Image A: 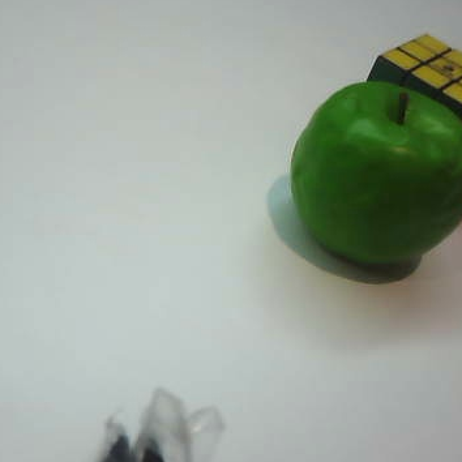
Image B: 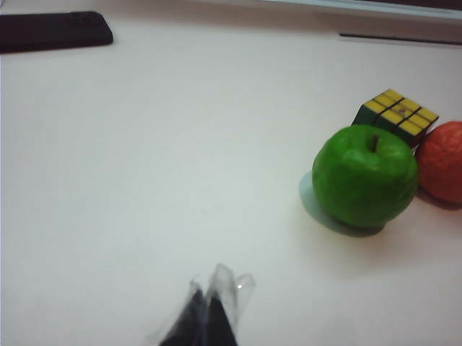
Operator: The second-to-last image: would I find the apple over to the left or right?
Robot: right
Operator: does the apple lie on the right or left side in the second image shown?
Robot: right
